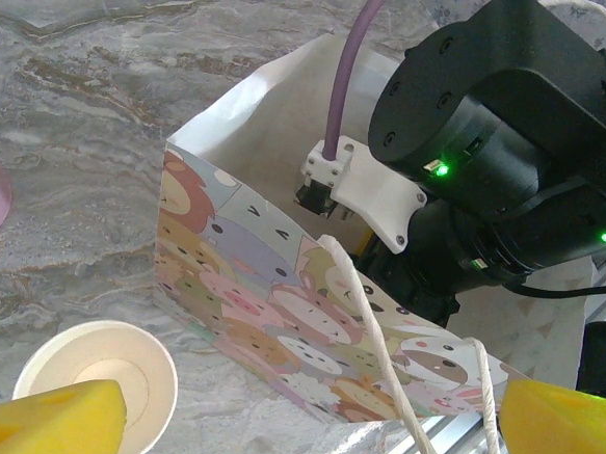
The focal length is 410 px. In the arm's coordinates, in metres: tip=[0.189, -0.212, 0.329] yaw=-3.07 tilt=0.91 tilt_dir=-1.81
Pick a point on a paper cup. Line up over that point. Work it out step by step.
Paper cup: at (115, 350)
Spot straight below the gripper: (183, 418)
Error right in the image ≈ -0.062 m
Error up in the image ≈ 0.049 m
Image right, in the arm's axes = (cos(yaw), sin(yaw)) = (cos(-3.07), sin(-3.07)) = (-0.997, -0.072)
Image up, in the arm's axes = (-sin(yaw), cos(yaw)) = (0.072, -0.997)
Move = error right × image right + error up × image up = -0.062 × (-0.997, -0.072) + 0.049 × (0.072, -0.997) = (0.065, -0.044) m
New position = tip + move = (0.189, -0.212) + (0.065, -0.044) = (0.254, -0.256) m
Length of the move = √(0.065² + (-0.044)²) = 0.078 m
Already lined up (within 0.02 m)? 0.078 ≥ 0.02, so no
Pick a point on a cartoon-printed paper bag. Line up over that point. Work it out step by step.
Cartoon-printed paper bag: at (244, 272)
Spot straight below the gripper: (183, 418)
Error right in the image ≈ 0.007 m
Error up in the image ≈ 0.073 m
Image right, in the arm's axes = (cos(yaw), sin(yaw)) = (cos(-3.07), sin(-3.07)) = (-0.997, -0.072)
Image up, in the arm's axes = (-sin(yaw), cos(yaw)) = (0.072, -0.997)
Move = error right × image right + error up × image up = 0.007 × (-0.997, -0.072) + 0.073 × (0.072, -0.997) = (-0.002, -0.073) m
New position = tip + move = (0.189, -0.212) + (-0.002, -0.073) = (0.187, -0.285) m
Length of the move = √((-0.002)² + (-0.073)²) = 0.073 m
Already lined up (within 0.02 m)? 0.073 ≥ 0.02, so no
